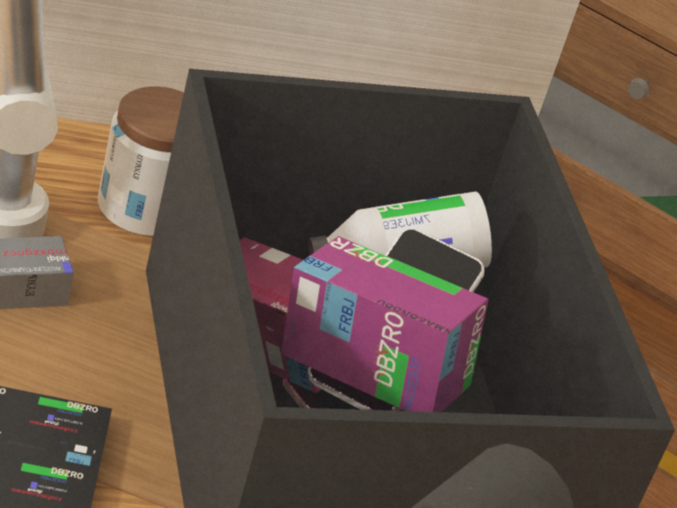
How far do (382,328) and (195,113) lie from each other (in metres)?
0.265

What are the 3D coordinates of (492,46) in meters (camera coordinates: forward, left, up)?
(1.961, -0.162, 0.218)

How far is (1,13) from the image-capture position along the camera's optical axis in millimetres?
1501

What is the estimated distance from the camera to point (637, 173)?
8.461ft

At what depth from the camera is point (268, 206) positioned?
162.8 centimetres

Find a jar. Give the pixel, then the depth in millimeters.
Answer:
[139,157], 1646 millimeters

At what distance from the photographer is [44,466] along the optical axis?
1437 mm

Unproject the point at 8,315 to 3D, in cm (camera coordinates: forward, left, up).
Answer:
(158.0, 27.9, -5.2)

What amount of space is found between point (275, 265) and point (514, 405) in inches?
9.26

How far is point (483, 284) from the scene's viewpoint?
1667 mm

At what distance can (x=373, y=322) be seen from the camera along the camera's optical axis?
1.356 m

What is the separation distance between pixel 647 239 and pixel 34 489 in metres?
1.151

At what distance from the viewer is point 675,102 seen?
2.427m

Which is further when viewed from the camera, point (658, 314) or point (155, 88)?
point (658, 314)

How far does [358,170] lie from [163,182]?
17.7cm

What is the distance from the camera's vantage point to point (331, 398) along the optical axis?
1.575 metres

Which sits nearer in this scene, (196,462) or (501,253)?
(196,462)

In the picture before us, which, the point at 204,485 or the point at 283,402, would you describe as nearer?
the point at 204,485
